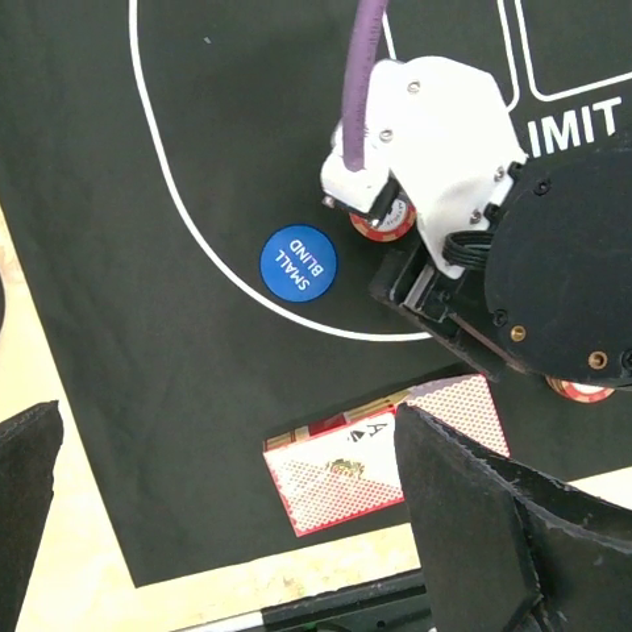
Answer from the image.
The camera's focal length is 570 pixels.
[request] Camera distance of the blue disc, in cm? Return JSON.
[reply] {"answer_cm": 36}
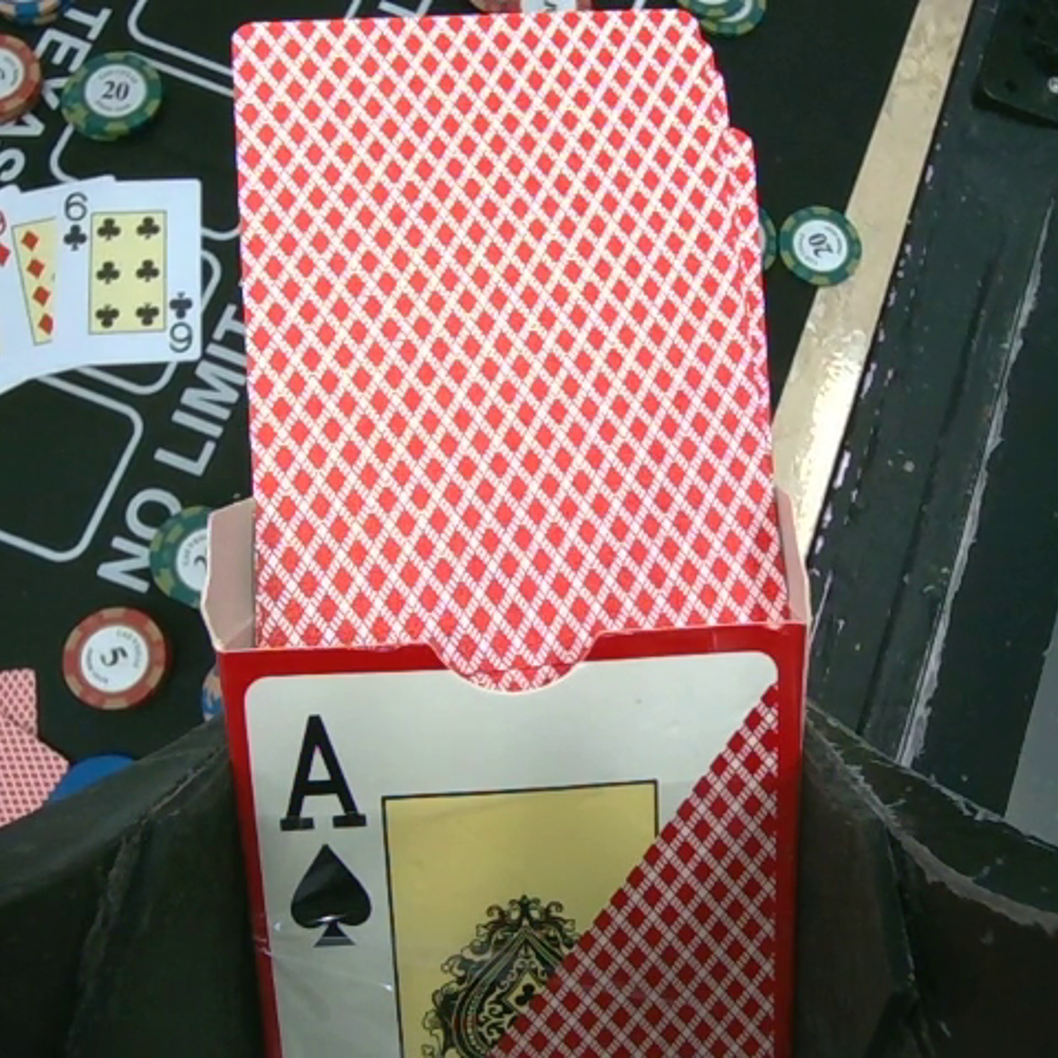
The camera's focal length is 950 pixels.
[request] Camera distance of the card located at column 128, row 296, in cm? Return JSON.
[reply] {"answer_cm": 42}
